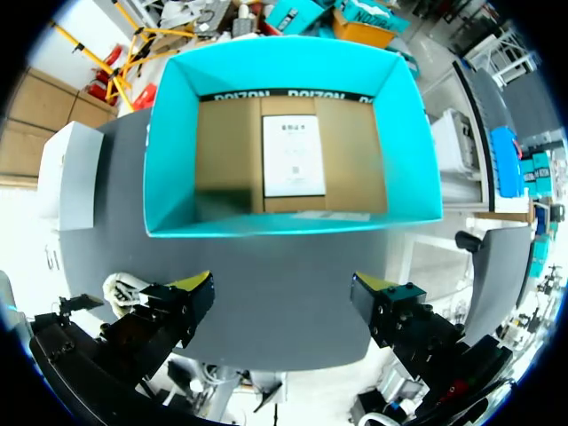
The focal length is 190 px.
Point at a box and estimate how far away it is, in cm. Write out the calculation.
Pixel: (293, 151)
Edge pixels: (263, 156), (321, 154)
Size in the image = sqrt((321 - 263)^2 + (156 - 154)^2) = 58 px
Real size: about 10.9 cm
Distance from the camera = focal length * real size / size in the image = 190 * 10.9 / 58 = 35.7 cm
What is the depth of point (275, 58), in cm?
23.4
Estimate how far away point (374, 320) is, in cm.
7.3
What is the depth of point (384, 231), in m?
0.35
